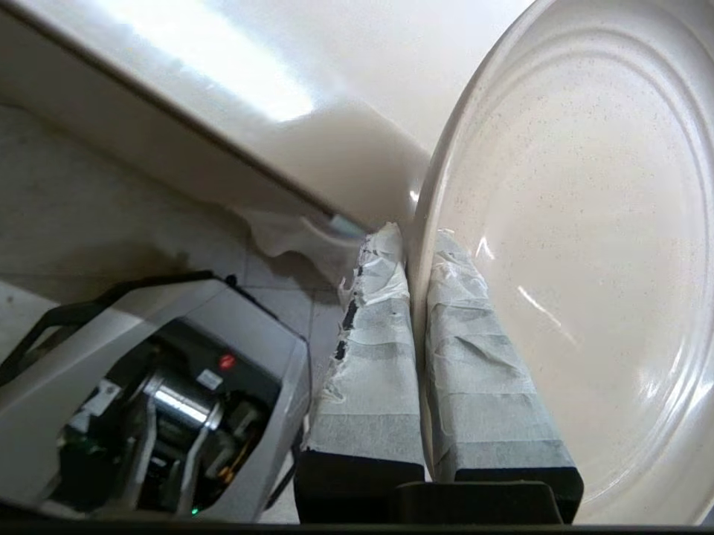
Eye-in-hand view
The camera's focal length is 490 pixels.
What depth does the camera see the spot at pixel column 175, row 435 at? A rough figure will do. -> roughly 93 cm
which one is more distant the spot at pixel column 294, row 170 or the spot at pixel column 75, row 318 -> the spot at pixel column 75, row 318
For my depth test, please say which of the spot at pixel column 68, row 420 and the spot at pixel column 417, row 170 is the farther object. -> the spot at pixel column 68, row 420
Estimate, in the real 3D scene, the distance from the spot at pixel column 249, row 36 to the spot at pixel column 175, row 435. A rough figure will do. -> roughly 86 cm
